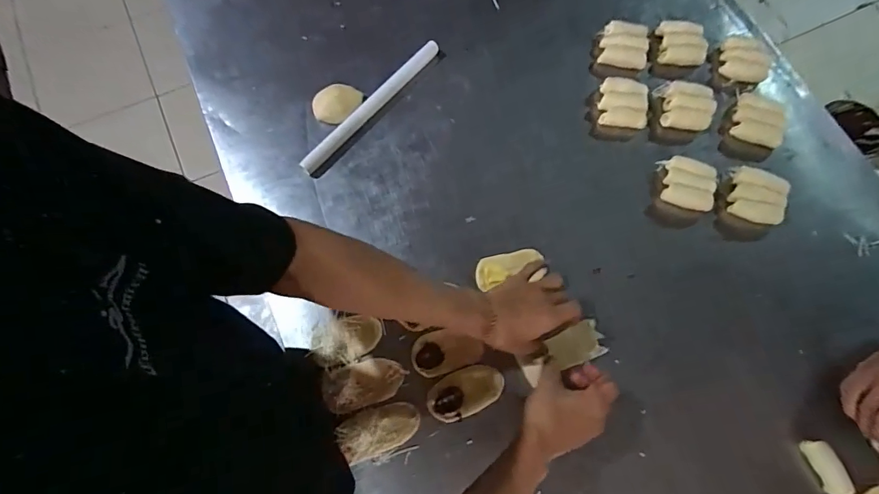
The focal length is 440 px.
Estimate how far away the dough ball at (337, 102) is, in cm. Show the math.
Edge pixels: (311, 101), (363, 101)
True size ≈ 7.8 cm
Apparent size = 363 − 311 = 52 px
Distance = focal length × true size ÷ apparent size = 440 × 7.8 ÷ 52 = 66.0 cm
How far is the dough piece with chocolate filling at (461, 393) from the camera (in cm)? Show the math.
Edge pixels: (428, 409), (502, 374)
True size ≈ 10.5 cm
Apparent size = √((502 − 428)² + (409 − 374)²) = 82 px
Distance = focal length × true size ÷ apparent size = 440 × 10.5 ÷ 82 = 56.3 cm
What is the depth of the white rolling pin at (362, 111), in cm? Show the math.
Edge pixels: (436, 42), (305, 172)
True size ≈ 28.2 cm
Apparent size = √((436 − 305)² + (172 − 42)²) = 185 px
Distance = focal length × true size ÷ apparent size = 440 × 28.2 ÷ 185 = 67.1 cm
